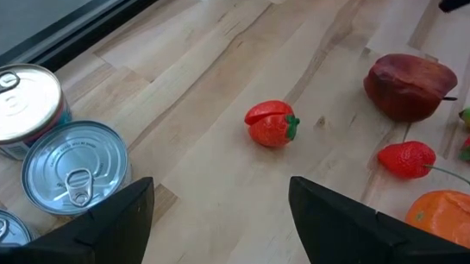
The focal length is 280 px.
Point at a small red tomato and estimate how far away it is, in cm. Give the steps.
Pixel: (271, 108)
Opposite edges: (245, 116), (289, 105)
Span in pixels = sqrt((289 - 245)^2 + (116 - 105)^2) = 45 px
Actual span: about 4.3 cm
Distance from the camera = focal length * actual span / span in pixels = 280 * 4.3 / 45 = 26.8 cm
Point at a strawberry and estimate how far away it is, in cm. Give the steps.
Pixel: (407, 157)
Opposite edges: (405, 142), (408, 178)
Span in pixels = sqrt((408 - 405)^2 + (178 - 142)^2) = 36 px
Actual span: about 3.3 cm
Distance from the camera = focal length * actual span / span in pixels = 280 * 3.3 / 36 = 25.7 cm
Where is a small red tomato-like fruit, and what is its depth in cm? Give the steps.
Pixel: (273, 131)
Opposite edges: (248, 130), (296, 130)
Span in pixels = 296 - 248 = 48 px
Actual span: about 4.4 cm
Distance from the camera = focal length * actual span / span in pixels = 280 * 4.4 / 48 = 25.7 cm
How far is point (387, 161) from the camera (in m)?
0.27
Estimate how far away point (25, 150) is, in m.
0.24
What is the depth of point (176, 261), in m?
0.23
